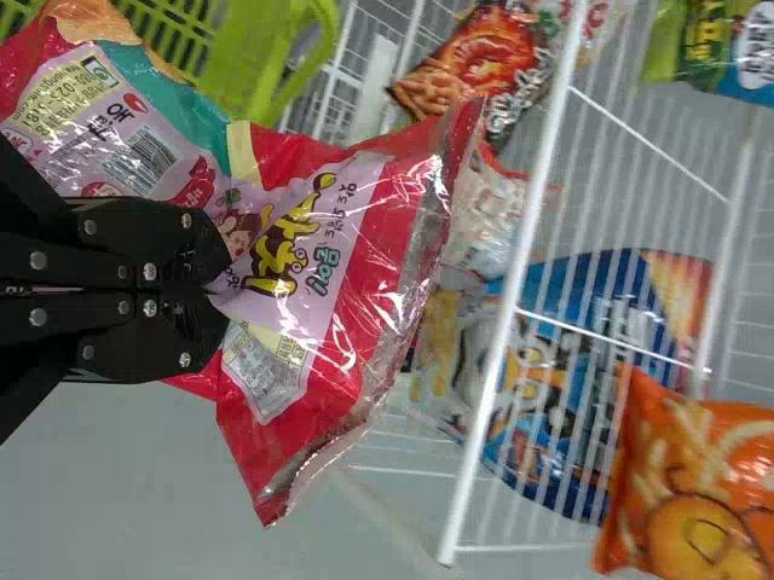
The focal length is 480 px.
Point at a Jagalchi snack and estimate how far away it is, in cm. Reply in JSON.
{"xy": [496, 57], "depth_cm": 55.4}
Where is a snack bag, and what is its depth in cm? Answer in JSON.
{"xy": [692, 486], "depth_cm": 33.7}
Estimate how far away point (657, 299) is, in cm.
44.6
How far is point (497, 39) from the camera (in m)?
0.55
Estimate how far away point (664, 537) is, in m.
0.34
